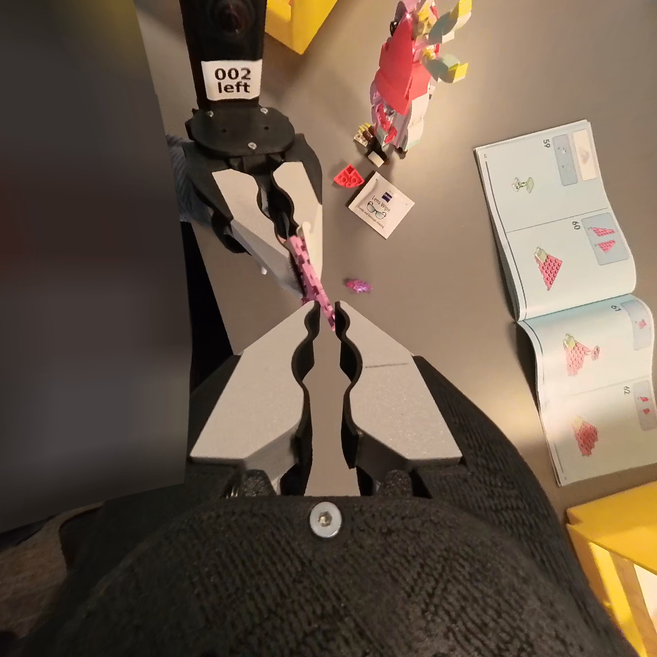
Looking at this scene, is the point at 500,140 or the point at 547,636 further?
the point at 500,140

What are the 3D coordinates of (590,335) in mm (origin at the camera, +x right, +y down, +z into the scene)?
(274, 7, 288)

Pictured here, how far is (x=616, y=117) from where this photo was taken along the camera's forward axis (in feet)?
0.99

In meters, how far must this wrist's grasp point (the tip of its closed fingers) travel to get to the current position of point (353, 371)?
0.06

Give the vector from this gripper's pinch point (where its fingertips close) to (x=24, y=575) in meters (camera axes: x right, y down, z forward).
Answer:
(-1.104, 0.911, 0.849)

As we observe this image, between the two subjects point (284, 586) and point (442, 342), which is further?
point (442, 342)

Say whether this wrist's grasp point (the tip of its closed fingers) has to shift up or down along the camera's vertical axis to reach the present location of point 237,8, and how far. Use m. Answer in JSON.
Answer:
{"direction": "up", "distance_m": 0.159}

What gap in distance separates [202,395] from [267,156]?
0.18 metres

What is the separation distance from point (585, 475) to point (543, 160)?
351 mm

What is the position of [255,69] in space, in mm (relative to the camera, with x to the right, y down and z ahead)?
(-50, -175, 187)

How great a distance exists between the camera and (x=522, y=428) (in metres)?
0.31

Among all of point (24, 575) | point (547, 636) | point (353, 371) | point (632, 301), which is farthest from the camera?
point (24, 575)

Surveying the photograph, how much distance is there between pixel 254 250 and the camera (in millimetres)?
173

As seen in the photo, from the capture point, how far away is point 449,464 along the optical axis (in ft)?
0.21

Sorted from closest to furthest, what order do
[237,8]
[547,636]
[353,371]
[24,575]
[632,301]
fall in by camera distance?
[547,636]
[353,371]
[237,8]
[632,301]
[24,575]

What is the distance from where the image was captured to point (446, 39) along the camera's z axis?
0.546ft

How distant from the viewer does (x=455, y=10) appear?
149 millimetres

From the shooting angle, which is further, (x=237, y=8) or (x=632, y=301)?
(x=632, y=301)

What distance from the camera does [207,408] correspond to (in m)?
0.08

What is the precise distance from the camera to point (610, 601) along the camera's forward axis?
0.836 feet

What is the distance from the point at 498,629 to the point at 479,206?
0.35m

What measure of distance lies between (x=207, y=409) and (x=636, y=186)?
1.541 ft

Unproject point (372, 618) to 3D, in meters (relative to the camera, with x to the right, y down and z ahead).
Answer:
(0.006, 0.042, 0.040)

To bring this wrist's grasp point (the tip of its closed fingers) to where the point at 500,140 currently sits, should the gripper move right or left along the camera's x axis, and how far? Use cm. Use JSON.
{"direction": "right", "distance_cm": 19.0}

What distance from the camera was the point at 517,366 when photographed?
30.7 cm

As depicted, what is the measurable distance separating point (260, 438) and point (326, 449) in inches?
10.49

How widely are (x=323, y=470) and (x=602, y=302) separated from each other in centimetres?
36.0
